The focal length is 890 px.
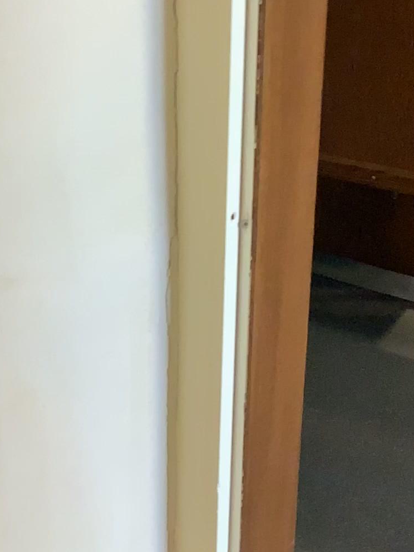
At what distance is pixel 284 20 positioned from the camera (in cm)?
70

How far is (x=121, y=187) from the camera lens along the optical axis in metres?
0.70

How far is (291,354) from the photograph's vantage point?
2.83 feet

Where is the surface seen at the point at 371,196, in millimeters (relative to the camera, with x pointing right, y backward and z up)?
(347, -1853, 167)

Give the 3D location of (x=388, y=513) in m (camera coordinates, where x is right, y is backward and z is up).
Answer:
(0.24, -1.19, -0.31)

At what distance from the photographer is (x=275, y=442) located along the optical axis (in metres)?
0.89

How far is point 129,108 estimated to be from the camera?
2.22 ft

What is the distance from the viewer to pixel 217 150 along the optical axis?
70 centimetres

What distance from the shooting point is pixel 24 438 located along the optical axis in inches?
29.1

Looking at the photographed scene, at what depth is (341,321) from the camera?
1.69 meters

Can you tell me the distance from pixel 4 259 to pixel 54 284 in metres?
0.05

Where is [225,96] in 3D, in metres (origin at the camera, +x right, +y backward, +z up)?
(0.01, -0.68, 0.14)

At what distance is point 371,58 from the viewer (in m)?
1.58
